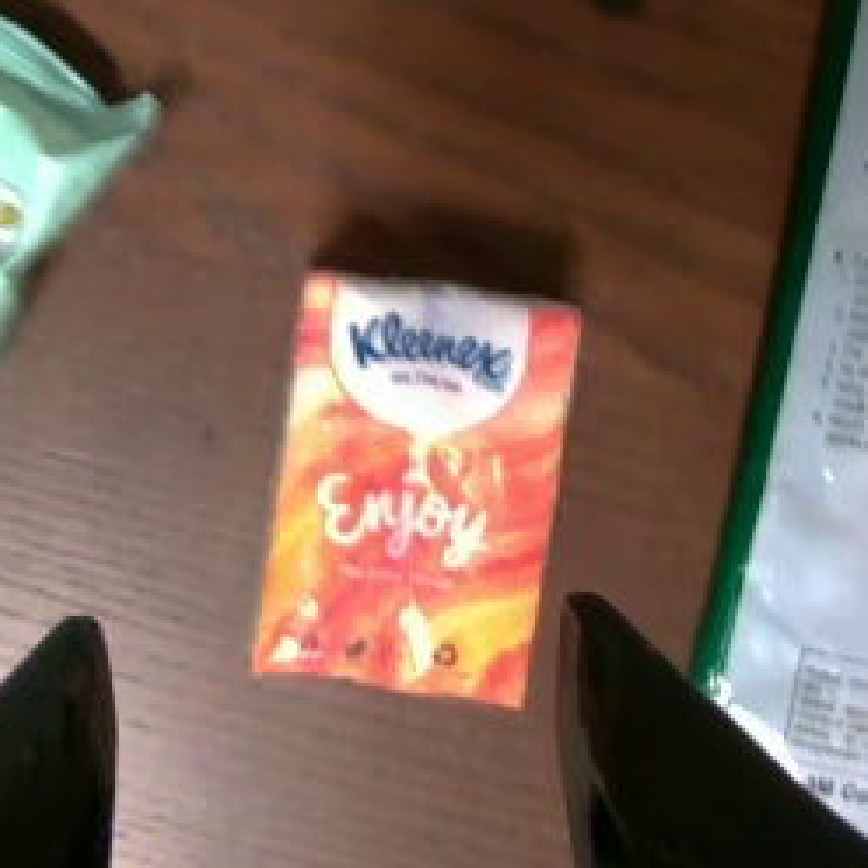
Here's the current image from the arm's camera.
Q1. Any idea how wide the packet at (414, 498) is?
[a] 5.0 cm
[b] 2.7 cm
A1. a

Q2. how long the packet at (414, 498) in real life
[a] 14.8 cm
[b] 10.4 cm
[c] 5.1 cm
[d] 7.3 cm
A2. d

